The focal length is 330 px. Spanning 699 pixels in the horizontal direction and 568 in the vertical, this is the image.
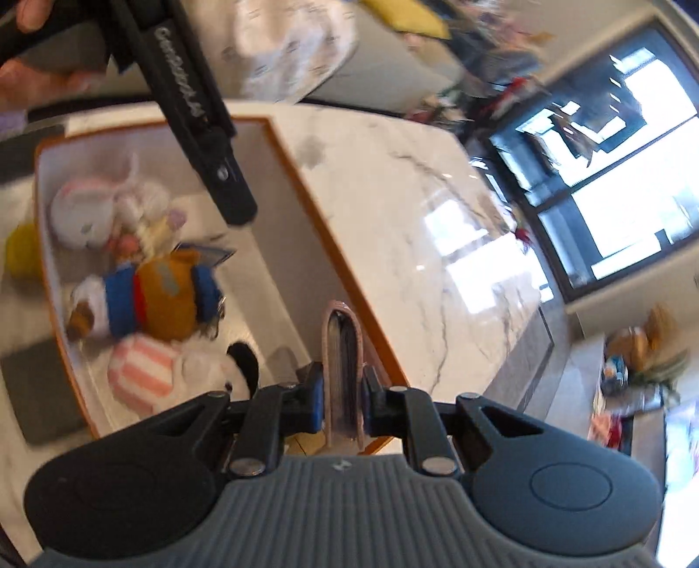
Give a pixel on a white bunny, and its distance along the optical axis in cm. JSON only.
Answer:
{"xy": [96, 210], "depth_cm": 18.5}

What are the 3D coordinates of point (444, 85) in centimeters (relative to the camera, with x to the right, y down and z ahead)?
(47.5, -100.2, 128.5)

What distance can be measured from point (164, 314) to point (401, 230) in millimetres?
399

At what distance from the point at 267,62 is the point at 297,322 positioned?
711mm

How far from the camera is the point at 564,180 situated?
6.909ft

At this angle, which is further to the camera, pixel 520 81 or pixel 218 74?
pixel 520 81

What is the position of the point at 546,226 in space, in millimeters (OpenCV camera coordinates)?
(1701, -580, 2357)

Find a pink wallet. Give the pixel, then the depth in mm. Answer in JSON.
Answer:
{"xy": [343, 350], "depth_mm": 133}

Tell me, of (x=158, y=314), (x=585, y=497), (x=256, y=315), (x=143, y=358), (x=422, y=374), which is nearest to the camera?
(x=585, y=497)

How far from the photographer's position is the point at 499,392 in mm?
1241

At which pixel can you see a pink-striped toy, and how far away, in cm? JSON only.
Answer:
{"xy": [144, 376], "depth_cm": 18.9}

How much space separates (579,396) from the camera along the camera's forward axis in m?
1.40

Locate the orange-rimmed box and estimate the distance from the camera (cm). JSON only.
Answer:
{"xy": [280, 211], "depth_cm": 29.2}

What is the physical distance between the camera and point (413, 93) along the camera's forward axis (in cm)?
122.5

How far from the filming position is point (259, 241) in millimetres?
337

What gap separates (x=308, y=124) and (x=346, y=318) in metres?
0.46

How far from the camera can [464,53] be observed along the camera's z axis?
1426 millimetres

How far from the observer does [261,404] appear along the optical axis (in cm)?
8.4

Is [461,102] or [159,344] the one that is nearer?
[159,344]

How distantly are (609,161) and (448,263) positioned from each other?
2445mm

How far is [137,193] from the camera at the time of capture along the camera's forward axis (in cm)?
21.1
